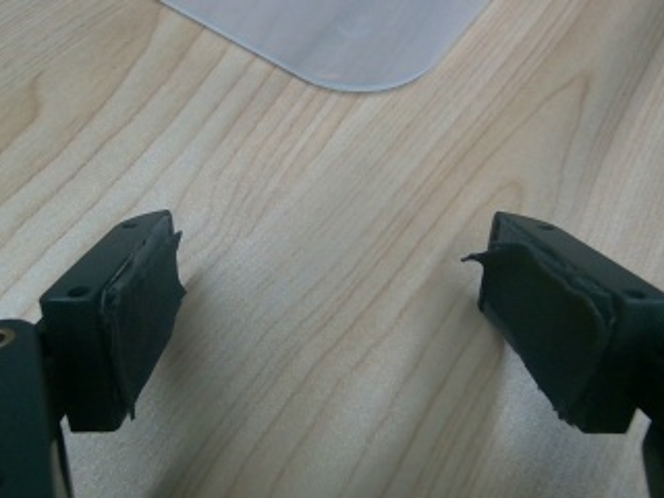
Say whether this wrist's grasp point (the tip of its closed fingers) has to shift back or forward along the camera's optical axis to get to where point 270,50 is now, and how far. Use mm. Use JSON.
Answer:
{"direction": "forward", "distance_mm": 26}

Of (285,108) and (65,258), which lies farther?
(285,108)

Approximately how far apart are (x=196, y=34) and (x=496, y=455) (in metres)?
0.142

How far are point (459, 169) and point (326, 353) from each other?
0.062 meters

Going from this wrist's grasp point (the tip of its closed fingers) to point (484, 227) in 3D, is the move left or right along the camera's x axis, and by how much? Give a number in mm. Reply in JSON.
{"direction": "right", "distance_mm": 37}

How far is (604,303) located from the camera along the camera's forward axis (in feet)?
0.218

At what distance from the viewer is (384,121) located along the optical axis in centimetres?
12.9

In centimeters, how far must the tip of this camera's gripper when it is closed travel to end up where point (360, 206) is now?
1.5

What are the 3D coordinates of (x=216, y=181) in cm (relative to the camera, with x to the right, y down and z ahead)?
(-3.0, -1.8, 11.7)

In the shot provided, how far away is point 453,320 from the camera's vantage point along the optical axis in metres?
0.105

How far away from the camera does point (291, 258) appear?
109mm

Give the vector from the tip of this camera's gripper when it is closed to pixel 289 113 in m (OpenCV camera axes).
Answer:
(-0.013, -0.041, 0.016)

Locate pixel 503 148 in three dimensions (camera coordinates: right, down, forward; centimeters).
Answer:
(4.7, -2.8, 12.8)

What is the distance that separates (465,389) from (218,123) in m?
0.093

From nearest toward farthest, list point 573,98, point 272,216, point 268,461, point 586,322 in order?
point 586,322
point 268,461
point 272,216
point 573,98

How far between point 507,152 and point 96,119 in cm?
11.5

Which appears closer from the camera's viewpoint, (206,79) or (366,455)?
(366,455)

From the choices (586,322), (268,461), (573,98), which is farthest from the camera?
(573,98)

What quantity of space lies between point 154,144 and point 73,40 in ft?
0.170

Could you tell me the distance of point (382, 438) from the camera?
0.093 m

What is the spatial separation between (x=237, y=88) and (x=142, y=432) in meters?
0.096

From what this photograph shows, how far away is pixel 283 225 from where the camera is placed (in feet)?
0.369

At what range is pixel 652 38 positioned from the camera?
0.150 metres

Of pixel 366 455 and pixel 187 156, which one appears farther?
pixel 187 156

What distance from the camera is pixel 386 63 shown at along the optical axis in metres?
0.139

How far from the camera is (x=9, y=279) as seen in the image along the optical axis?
3.99 inches

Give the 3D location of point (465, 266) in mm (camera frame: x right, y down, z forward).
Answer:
(32, 4, 111)
